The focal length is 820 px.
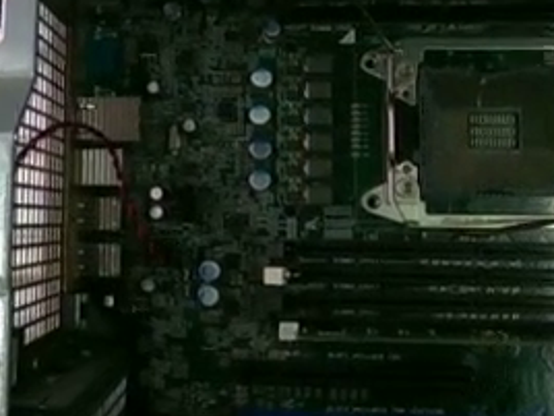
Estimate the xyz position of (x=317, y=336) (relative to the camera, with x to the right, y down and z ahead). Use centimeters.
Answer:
(1.4, 4.5, 30.1)

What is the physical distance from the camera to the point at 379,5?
0.33 meters

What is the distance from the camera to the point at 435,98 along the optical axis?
0.33 metres

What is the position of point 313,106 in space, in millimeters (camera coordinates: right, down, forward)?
(14, -40, 327)

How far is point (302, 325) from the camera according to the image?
0.33 m

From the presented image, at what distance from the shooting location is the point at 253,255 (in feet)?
1.08

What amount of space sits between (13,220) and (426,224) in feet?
0.62

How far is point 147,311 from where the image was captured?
32.7 centimetres

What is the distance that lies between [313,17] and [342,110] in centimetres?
3.9

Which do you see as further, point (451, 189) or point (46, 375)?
point (451, 189)

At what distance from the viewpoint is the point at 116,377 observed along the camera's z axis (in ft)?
0.96

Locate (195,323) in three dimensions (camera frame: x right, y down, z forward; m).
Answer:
(-0.033, 0.046, 0.328)

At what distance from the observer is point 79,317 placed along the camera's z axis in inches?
11.83

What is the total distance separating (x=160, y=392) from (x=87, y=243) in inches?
2.63

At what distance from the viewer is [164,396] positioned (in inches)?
12.91

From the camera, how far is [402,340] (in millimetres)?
298

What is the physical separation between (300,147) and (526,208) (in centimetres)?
8.9

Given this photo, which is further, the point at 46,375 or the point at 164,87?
the point at 164,87

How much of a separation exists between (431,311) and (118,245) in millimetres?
122
